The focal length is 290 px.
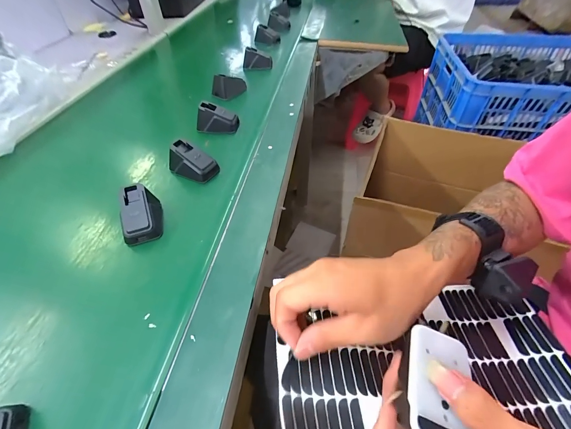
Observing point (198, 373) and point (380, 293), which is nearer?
point (380, 293)

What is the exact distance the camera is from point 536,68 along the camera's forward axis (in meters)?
0.836

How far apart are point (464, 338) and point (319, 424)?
0.187 metres

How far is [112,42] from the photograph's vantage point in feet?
3.042

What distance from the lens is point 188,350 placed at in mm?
254

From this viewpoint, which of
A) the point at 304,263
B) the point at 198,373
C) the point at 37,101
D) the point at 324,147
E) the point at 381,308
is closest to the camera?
the point at 381,308

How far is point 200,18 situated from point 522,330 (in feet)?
4.537

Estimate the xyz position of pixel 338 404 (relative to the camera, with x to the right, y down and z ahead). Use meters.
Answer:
(0.041, 0.145, 0.222)

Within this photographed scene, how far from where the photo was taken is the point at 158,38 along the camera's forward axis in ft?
3.041

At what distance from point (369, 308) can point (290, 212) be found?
40.61 inches

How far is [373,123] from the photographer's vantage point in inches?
57.08

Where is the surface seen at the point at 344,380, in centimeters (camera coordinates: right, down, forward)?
(4.8, 13.4, 23.5)

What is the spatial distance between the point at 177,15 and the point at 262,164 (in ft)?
3.093

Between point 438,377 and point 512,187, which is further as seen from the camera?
point 512,187

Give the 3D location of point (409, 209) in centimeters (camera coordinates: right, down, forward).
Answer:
(24.4, -0.9, 57.4)

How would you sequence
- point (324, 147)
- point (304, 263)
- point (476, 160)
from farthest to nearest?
point (324, 147) → point (304, 263) → point (476, 160)

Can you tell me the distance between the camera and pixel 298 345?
0.234 metres

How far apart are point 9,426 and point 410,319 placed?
302 mm

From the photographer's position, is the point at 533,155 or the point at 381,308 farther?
the point at 533,155

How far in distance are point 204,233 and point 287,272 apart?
2.403 feet

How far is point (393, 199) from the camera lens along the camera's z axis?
3.148 ft

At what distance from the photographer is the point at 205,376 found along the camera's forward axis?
0.243 metres

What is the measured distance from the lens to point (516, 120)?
2.416 ft
